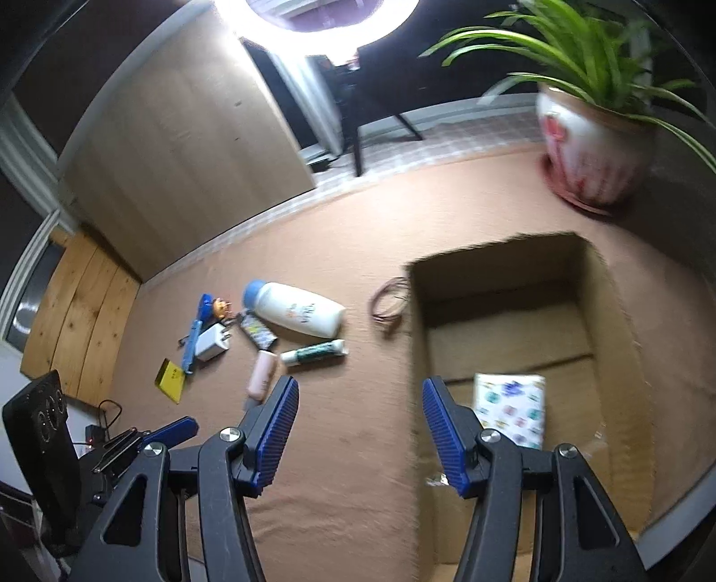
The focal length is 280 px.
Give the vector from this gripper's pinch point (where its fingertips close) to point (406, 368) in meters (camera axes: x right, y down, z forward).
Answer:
(0.041, 0.017, 0.107)

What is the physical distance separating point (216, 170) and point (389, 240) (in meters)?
0.343

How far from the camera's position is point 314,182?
1.470 ft

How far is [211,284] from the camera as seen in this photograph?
42.0 cm

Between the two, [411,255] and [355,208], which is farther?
[355,208]

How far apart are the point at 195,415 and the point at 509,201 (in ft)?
1.576

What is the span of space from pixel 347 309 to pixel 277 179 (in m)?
0.294

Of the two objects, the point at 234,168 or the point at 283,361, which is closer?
the point at 283,361

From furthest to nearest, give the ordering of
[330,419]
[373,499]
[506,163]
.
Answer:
1. [506,163]
2. [330,419]
3. [373,499]

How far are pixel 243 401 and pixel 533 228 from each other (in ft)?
1.242

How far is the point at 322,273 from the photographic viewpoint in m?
0.331

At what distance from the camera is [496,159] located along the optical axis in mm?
328

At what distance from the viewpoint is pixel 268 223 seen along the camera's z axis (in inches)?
17.25

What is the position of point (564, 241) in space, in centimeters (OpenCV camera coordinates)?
(16.0, -5.1, 16.7)

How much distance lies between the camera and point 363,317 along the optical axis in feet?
0.915

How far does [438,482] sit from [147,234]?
0.693 meters

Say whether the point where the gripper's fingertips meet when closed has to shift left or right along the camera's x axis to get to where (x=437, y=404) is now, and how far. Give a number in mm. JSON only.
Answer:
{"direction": "right", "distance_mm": 26}

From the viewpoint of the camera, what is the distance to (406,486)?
0.184 m

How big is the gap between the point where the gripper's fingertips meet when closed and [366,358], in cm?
12.7

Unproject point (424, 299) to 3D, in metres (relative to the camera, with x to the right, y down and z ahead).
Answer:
(0.058, -0.006, 0.240)

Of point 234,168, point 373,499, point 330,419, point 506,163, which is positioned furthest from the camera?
point 234,168

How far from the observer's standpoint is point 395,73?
38.3 cm

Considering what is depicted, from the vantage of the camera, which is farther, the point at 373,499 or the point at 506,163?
the point at 506,163

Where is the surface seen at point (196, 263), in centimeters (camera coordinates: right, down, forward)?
(-32.6, -8.7, 48.2)

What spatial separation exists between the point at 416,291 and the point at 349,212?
199 millimetres

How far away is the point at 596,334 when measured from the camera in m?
0.156

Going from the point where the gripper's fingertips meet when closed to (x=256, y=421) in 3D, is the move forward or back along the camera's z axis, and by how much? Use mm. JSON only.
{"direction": "back", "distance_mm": 49}
